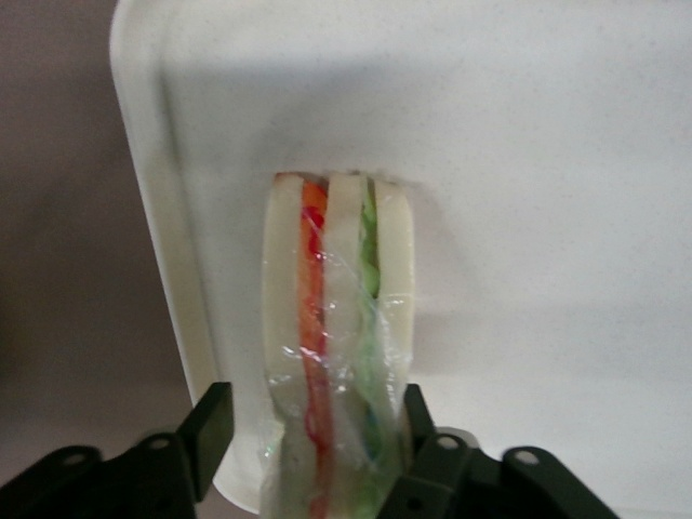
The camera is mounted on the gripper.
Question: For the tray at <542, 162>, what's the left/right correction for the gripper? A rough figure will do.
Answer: 8cm right.

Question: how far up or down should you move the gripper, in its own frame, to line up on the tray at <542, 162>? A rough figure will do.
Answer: 9cm up.

